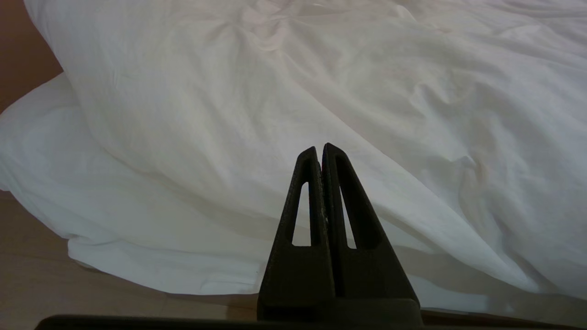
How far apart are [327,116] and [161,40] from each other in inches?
9.14

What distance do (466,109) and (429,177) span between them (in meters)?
0.090

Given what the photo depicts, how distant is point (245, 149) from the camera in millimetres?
326

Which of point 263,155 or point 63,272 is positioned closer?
point 263,155

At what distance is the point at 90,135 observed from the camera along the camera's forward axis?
416 millimetres

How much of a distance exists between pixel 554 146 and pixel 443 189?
0.361ft

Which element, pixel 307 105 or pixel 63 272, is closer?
pixel 307 105

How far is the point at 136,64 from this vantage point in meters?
0.358

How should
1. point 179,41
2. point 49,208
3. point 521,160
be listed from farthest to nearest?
point 49,208
point 179,41
point 521,160

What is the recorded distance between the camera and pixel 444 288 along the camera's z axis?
1.331 feet

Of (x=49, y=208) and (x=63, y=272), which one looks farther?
(x=63, y=272)

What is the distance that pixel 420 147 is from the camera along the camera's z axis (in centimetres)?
33.0

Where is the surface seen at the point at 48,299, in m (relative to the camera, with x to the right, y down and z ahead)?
(-0.591, 0.315, 0.713)

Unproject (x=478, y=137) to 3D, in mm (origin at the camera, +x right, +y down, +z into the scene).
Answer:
(200, -34, 322)

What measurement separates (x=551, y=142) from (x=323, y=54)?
11.14 inches

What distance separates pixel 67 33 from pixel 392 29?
0.450m

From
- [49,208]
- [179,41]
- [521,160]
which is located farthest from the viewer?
[49,208]

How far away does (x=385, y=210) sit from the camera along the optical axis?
304mm

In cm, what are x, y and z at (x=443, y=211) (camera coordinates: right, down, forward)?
(15.3, 4.3, 30.4)

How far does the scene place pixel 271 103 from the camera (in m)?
0.333

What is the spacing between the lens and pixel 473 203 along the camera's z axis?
12.39 inches

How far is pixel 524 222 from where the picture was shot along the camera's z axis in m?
0.301

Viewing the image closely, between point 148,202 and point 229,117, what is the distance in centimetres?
19.1
